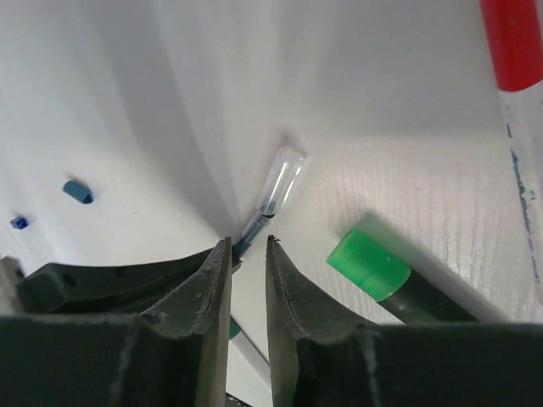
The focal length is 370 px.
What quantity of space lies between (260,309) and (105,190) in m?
0.168

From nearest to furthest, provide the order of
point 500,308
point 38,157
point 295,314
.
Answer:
1. point 295,314
2. point 500,308
3. point 38,157

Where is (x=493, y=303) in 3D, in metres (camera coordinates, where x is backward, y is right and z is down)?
(-0.166, 0.098, 0.044)

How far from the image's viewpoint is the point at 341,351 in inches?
1.53

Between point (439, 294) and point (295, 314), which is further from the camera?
point (439, 294)

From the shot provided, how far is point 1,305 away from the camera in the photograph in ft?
0.490

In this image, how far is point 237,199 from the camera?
0.223m

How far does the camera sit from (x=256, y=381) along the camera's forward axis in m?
0.346

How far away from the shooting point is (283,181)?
194 millimetres

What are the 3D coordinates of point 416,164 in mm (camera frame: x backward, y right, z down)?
(-152, 59, -16)

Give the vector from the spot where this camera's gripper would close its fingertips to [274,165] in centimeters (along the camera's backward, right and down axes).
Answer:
(-4.3, 1.0, -3.7)

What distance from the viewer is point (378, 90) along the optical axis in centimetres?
14.3

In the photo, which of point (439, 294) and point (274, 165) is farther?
point (274, 165)

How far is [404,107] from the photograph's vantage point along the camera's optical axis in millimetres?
142

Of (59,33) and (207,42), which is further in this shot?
(59,33)

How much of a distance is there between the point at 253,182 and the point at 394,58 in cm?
10.0

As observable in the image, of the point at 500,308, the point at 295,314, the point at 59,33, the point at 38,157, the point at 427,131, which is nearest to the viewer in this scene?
the point at 295,314

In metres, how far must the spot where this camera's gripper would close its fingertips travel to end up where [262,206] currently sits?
0.066

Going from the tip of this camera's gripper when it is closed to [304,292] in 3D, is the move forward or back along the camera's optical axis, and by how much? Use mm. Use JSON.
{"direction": "back", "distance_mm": 58}

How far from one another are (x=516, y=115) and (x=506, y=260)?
66 millimetres

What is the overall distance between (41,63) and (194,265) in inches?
7.61

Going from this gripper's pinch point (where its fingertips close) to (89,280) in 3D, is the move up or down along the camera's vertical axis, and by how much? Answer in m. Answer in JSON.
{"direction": "down", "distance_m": 0.019}

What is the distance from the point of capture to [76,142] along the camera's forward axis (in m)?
0.293

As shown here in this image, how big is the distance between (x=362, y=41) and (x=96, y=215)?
0.998 ft

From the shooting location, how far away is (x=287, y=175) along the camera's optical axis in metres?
0.191

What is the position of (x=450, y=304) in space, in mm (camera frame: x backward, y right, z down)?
(-170, 81, 46)
